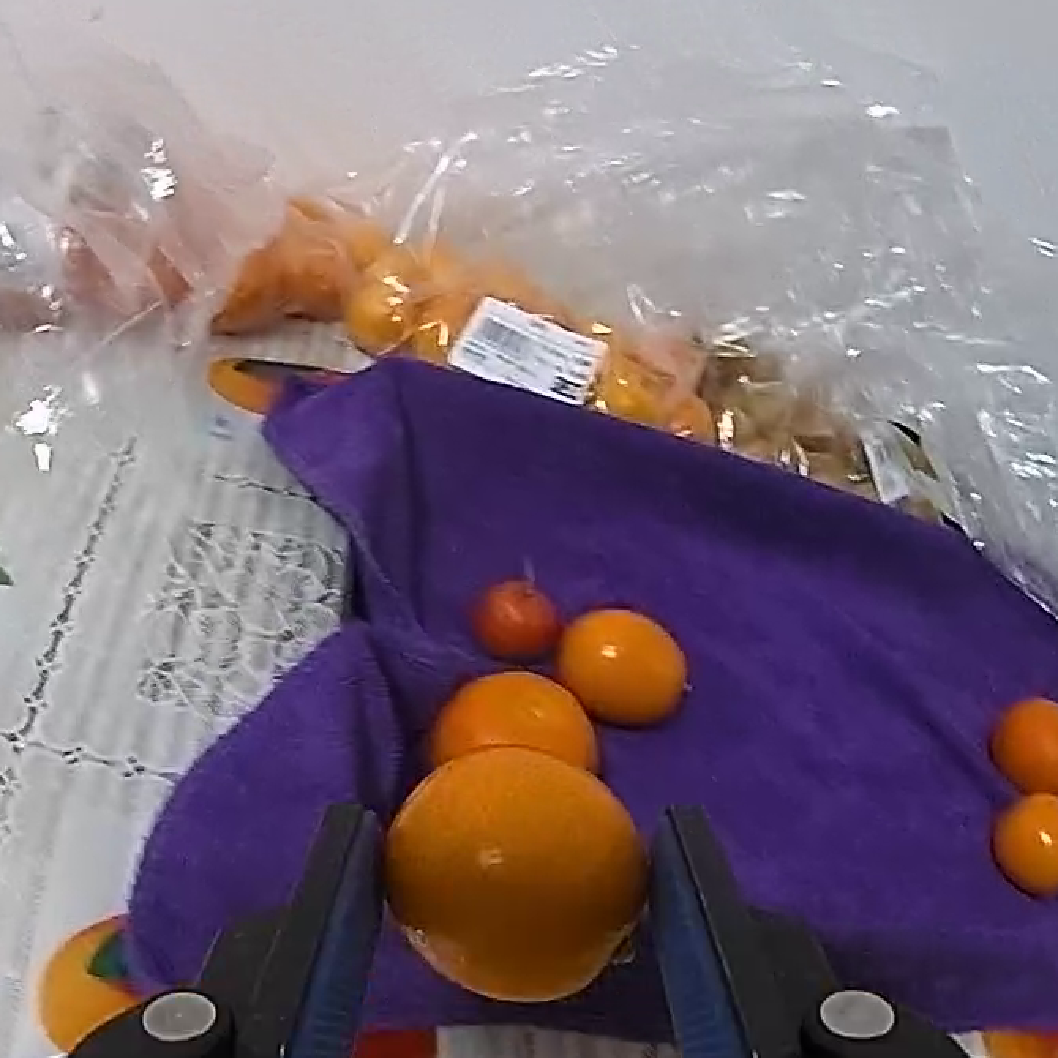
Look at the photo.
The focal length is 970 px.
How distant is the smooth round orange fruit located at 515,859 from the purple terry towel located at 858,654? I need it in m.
Roughly 0.272 metres.
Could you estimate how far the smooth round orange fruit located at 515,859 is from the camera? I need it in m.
It's roughly 0.109 metres from the lens.
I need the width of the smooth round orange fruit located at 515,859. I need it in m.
Approximately 0.031 metres.
